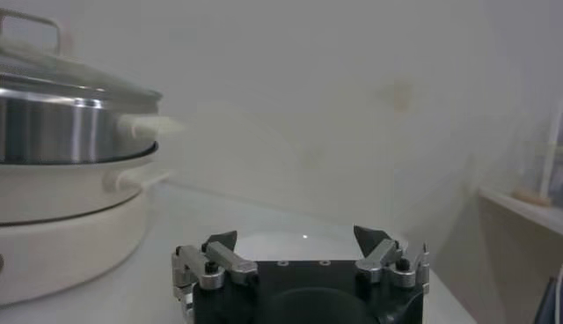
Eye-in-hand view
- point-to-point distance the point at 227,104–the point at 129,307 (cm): 44
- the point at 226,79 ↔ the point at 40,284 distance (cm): 47
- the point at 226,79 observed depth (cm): 63
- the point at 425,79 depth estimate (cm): 62
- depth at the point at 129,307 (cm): 31
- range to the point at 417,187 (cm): 68
